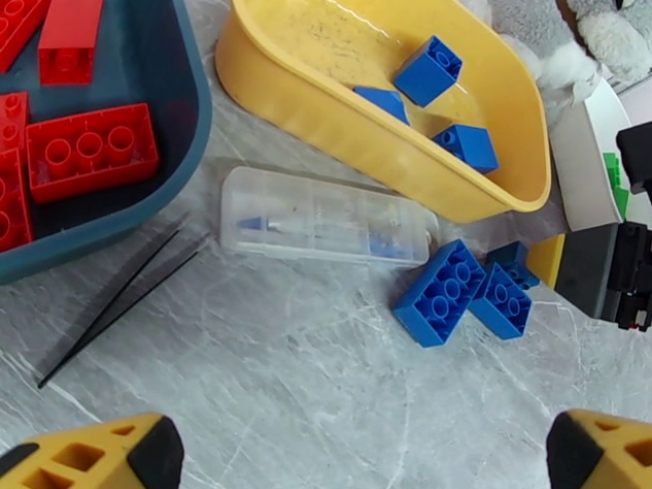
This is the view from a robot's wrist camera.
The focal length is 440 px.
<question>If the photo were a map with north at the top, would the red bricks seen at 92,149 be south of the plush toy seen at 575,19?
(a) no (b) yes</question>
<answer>(b)</answer>
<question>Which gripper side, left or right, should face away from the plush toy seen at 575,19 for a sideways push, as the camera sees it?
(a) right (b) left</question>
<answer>(b)</answer>
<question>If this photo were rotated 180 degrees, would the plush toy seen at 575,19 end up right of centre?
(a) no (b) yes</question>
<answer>(a)</answer>
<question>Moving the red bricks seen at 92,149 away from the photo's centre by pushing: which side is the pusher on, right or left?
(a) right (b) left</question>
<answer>(a)</answer>
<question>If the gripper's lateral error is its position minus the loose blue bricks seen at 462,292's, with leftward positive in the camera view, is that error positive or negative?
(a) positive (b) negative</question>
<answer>(a)</answer>
